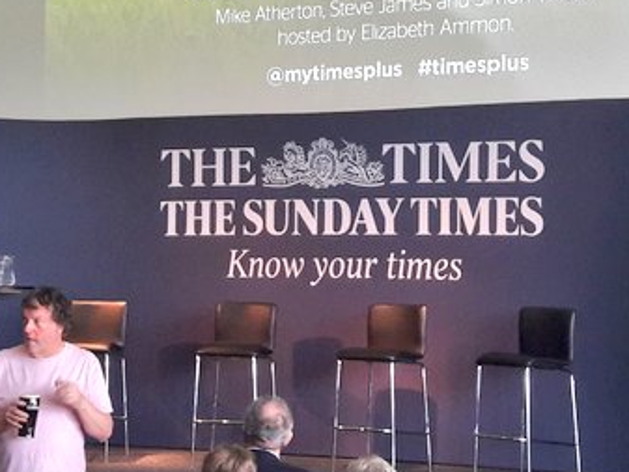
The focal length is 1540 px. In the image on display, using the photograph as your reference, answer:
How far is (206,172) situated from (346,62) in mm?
1089

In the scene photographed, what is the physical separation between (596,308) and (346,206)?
155 centimetres

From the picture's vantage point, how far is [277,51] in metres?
8.76

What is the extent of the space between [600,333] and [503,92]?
1.37 meters

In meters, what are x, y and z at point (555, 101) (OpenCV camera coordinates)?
(1.26, -0.70, 8.01)

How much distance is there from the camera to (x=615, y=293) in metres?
7.97

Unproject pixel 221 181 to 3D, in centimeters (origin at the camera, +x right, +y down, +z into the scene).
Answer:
(-54, -32, 894)

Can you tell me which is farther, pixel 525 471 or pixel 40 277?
pixel 40 277

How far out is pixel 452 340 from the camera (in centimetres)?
843

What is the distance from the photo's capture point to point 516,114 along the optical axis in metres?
8.16

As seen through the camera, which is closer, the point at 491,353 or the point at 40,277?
the point at 491,353

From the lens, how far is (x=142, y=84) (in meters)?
9.16

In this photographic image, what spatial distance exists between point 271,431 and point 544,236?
131 inches

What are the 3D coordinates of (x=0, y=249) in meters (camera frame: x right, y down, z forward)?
(-1.92, 0.08, 9.43)

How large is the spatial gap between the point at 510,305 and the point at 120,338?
7.32ft

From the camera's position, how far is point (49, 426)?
510cm

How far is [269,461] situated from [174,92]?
4.41 m

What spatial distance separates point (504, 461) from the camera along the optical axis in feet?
27.0

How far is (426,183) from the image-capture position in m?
8.44

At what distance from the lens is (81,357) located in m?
5.32
